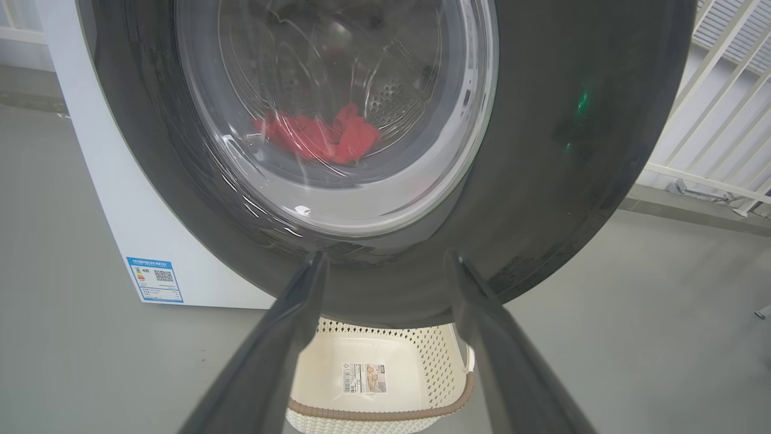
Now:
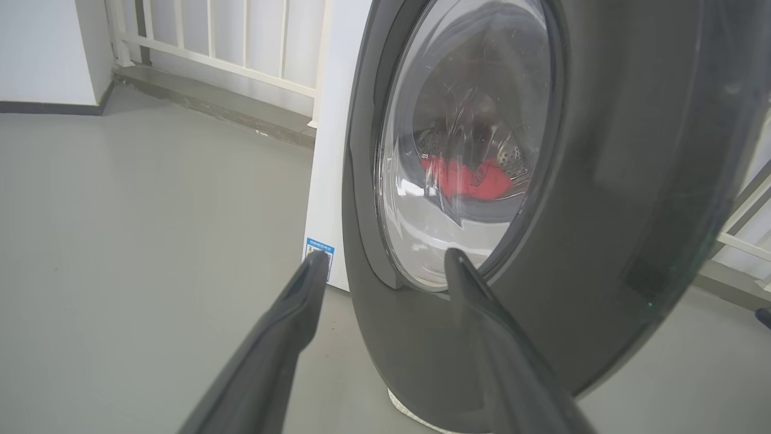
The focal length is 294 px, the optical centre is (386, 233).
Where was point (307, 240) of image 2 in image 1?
[128, 260]
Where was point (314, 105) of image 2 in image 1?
hidden
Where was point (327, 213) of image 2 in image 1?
[138, 220]
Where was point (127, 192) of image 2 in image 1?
out of view
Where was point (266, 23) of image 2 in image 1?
out of view
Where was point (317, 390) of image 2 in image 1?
out of view
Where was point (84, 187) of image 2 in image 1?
out of view
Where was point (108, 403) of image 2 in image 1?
out of view
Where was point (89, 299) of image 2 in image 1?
out of view
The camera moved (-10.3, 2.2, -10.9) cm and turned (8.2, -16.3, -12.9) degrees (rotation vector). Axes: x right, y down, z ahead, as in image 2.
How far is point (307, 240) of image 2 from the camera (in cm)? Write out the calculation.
Match in image 1: (128, 260)
Lens distortion: too large to triangulate
Estimated depth ≈ 66.6 cm
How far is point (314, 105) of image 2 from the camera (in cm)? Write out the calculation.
Match in image 1: hidden, so can't triangulate
Estimated depth ≈ 141.8 cm
